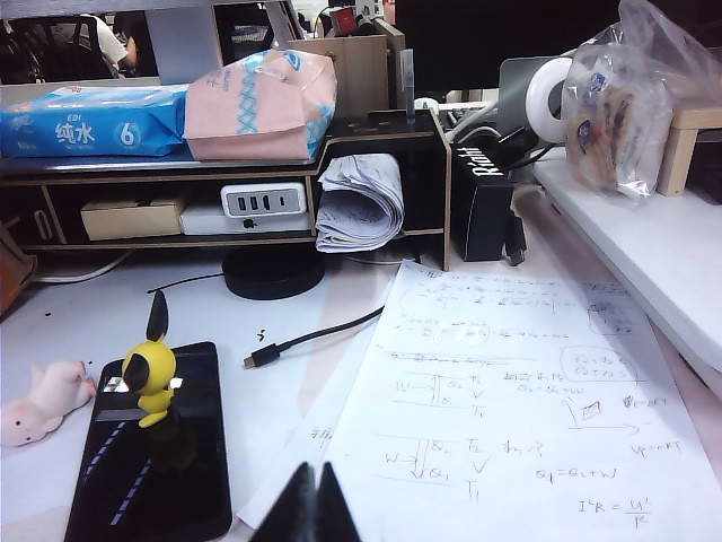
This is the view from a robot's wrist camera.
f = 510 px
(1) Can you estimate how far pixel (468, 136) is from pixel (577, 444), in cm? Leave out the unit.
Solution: 48.5
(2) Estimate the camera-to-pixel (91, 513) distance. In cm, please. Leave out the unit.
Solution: 26.7
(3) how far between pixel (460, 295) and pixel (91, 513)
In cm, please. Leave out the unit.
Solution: 31.6
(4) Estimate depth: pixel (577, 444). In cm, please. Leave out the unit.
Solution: 30.1
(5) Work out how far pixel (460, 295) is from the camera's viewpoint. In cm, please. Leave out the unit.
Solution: 46.1
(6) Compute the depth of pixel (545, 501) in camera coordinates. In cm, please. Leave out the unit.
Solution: 26.9
